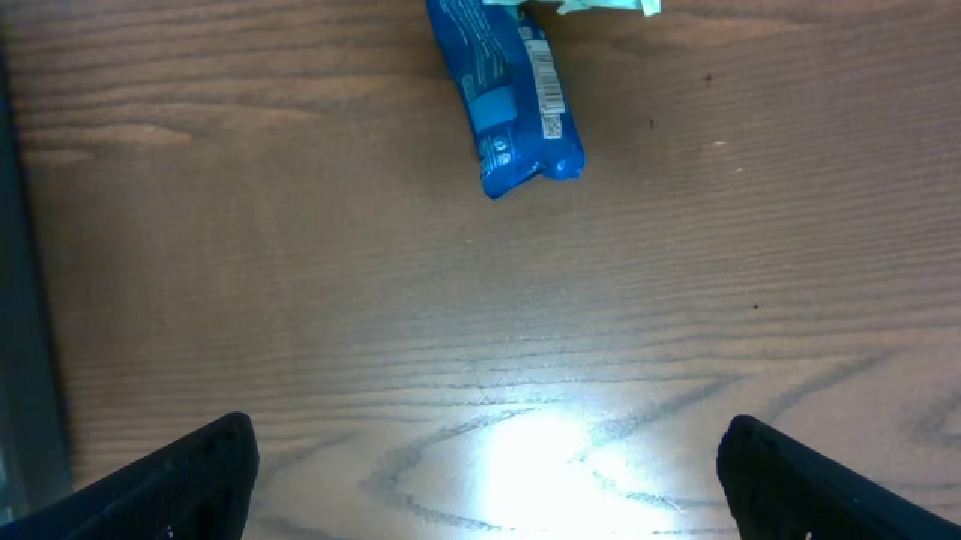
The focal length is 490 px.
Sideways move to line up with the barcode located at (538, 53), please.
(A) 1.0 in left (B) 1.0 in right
(B) 1.0 in right
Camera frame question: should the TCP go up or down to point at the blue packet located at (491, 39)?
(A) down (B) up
(B) up
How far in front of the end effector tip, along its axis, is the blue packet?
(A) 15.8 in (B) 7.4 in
(B) 7.4 in
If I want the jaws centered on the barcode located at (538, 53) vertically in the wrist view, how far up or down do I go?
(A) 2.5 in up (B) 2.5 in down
(A) 2.5 in up
